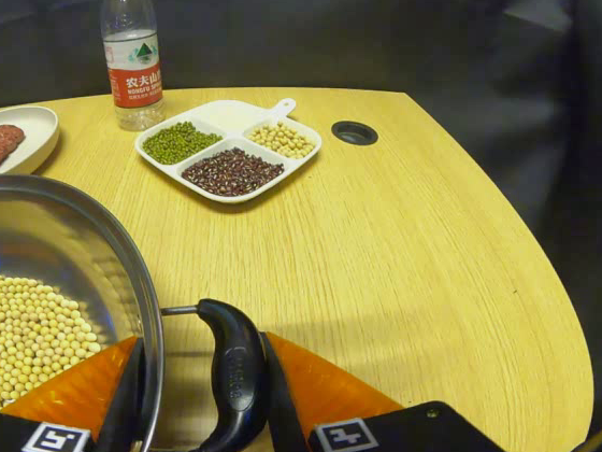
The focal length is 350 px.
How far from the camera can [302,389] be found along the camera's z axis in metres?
0.104

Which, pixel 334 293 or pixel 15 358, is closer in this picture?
pixel 15 358

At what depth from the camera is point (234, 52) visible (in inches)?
17.08

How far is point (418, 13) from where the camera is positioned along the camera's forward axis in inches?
16.46

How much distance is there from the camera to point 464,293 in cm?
24.7

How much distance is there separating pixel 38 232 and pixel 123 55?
0.240 m

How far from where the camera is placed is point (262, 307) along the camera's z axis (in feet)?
0.721

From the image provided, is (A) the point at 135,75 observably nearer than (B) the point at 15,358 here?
No

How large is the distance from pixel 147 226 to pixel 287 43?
1.204 feet

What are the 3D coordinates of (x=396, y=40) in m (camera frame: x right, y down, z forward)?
(0.171, -0.309, 0.452)

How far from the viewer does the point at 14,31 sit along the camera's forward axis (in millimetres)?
308

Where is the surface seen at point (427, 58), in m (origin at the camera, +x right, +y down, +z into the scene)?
(0.228, -0.290, 0.478)

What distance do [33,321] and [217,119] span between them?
0.303m

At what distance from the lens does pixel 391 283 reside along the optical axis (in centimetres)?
24.7

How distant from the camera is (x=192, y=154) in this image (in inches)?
12.44

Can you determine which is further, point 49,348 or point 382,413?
point 49,348

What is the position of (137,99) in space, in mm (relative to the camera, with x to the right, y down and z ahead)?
(-177, -162, 331)

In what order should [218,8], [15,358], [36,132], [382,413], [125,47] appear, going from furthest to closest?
[218,8]
[36,132]
[125,47]
[15,358]
[382,413]

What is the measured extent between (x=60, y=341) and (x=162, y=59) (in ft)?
1.461

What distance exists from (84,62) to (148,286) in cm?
47.3

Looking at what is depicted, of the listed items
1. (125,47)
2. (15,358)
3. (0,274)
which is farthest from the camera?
(125,47)

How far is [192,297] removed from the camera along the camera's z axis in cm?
21.6

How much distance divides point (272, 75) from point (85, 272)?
16.53 inches
